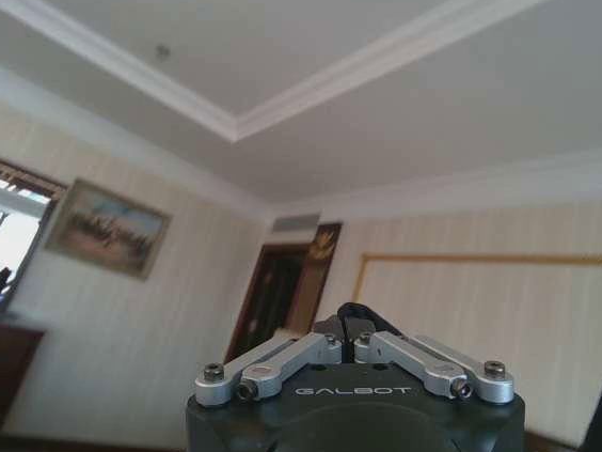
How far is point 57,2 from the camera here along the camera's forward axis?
2306 mm

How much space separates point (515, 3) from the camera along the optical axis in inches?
55.47

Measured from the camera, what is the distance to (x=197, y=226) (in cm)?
386.8

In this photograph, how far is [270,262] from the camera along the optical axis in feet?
13.278

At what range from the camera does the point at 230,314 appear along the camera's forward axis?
4010 millimetres

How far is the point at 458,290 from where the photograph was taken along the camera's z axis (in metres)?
2.277

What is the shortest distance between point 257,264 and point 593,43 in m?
3.199

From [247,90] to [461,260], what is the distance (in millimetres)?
1620

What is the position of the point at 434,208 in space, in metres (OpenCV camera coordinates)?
(0.853, -0.109, 2.642)

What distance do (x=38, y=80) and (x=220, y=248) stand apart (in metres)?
1.907

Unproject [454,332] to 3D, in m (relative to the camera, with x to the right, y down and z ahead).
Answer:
(0.815, 0.569, 2.193)

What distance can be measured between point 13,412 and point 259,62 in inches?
115.98

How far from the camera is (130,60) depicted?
2.611 metres

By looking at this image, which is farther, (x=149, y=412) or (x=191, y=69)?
(x=149, y=412)

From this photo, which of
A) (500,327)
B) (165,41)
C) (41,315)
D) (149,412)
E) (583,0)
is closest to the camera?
(583,0)

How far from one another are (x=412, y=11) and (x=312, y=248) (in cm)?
211.7

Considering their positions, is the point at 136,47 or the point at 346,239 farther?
the point at 346,239

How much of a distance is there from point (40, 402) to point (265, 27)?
3035 millimetres

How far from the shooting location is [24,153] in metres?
3.125

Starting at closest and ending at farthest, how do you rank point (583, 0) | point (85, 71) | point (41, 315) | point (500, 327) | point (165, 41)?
point (583, 0)
point (500, 327)
point (165, 41)
point (85, 71)
point (41, 315)

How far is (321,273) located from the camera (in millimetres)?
3259

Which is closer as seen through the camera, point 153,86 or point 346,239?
point 153,86

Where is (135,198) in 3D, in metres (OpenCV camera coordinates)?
(-1.386, -0.232, 3.562)
